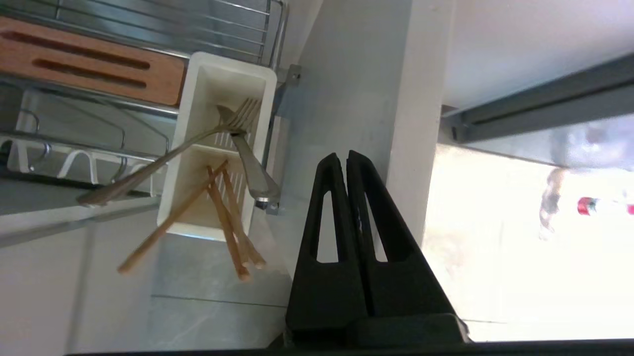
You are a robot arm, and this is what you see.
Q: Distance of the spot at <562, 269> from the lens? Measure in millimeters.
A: 1109
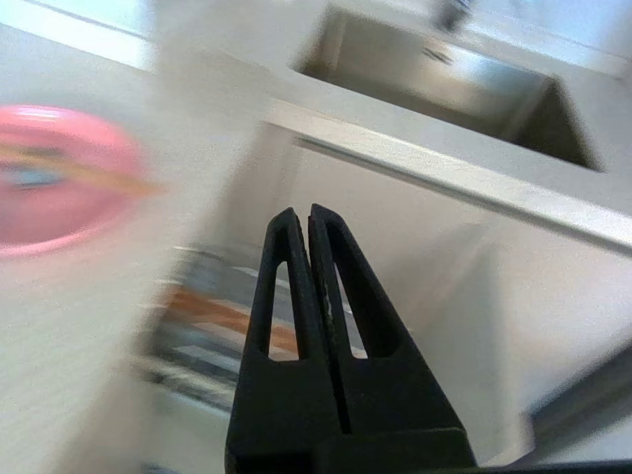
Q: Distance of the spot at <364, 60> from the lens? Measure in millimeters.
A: 1099
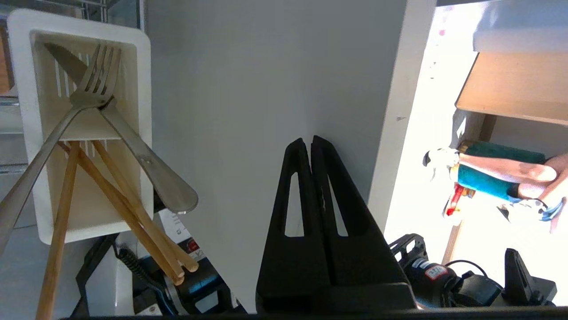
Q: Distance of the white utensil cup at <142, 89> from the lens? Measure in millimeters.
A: 261
